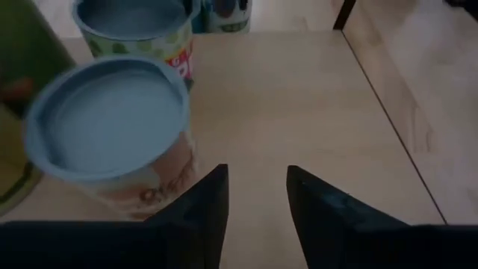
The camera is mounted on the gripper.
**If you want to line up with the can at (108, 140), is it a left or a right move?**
Left, judging by the image.

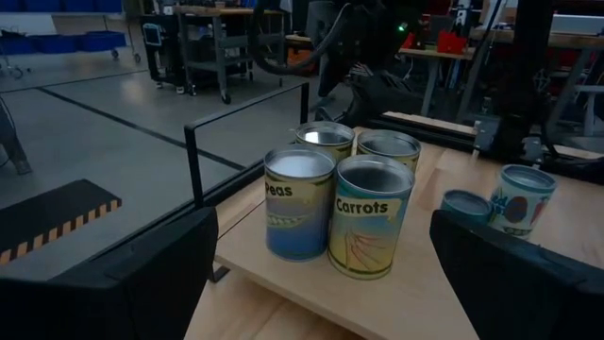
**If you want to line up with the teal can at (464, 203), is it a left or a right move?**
Right, judging by the image.

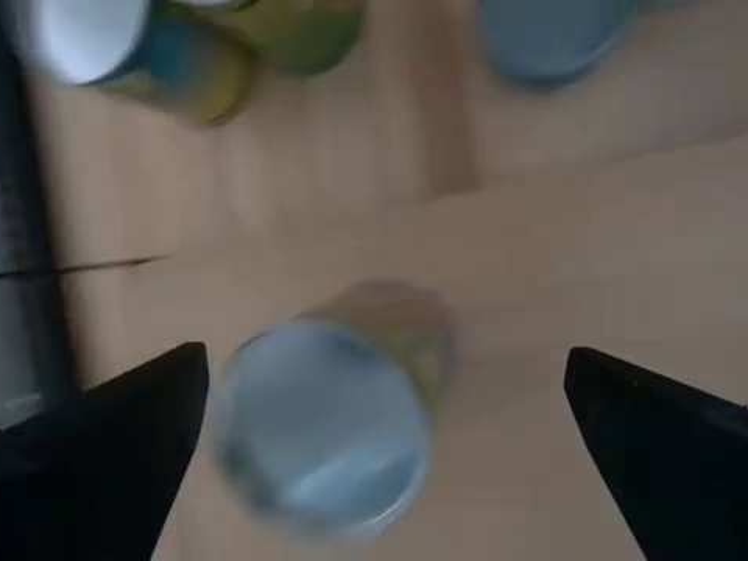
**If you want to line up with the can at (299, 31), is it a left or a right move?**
Left, judging by the image.

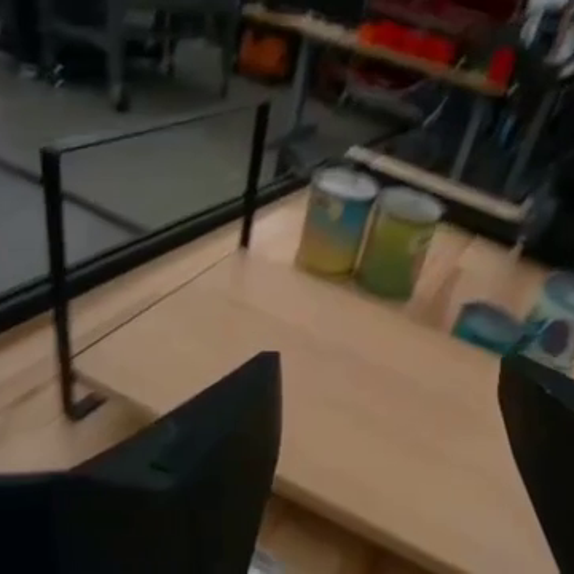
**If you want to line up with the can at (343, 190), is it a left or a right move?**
Left, judging by the image.

